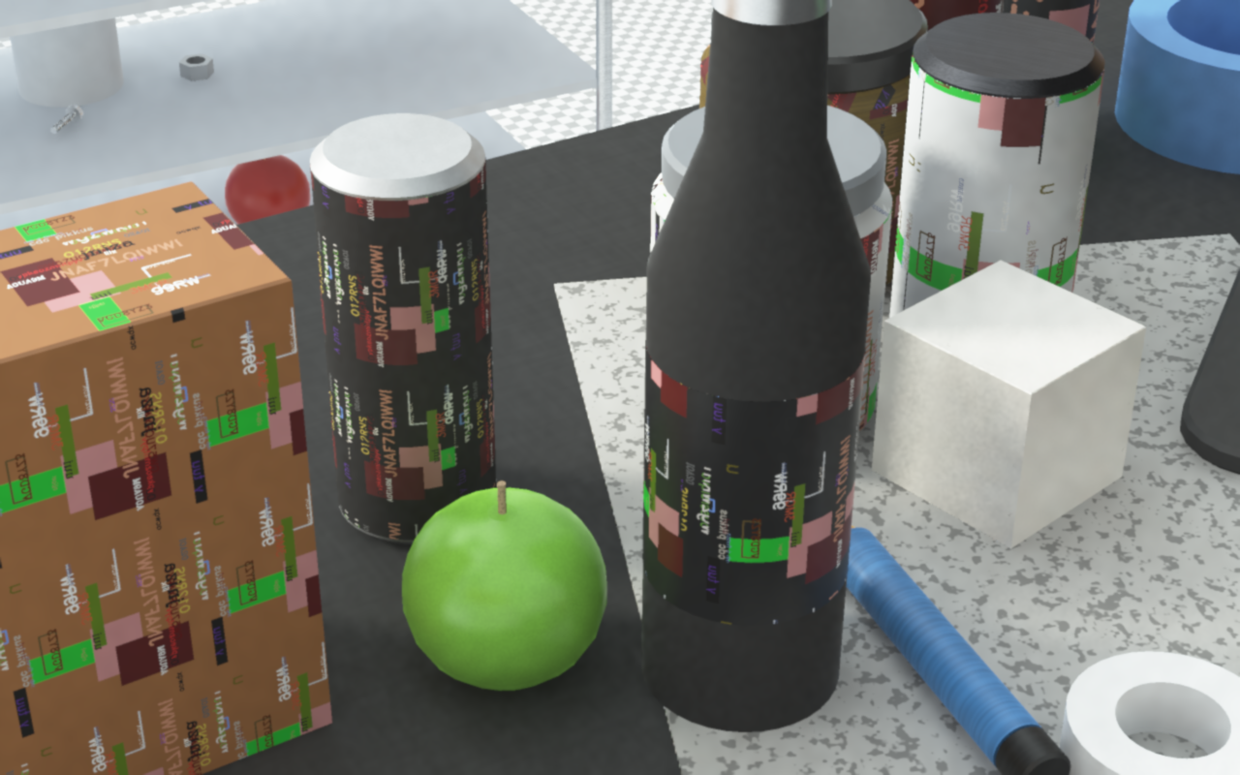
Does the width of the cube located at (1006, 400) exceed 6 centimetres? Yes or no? Yes.
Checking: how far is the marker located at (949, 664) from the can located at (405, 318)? Roughly 19.2 centimetres.
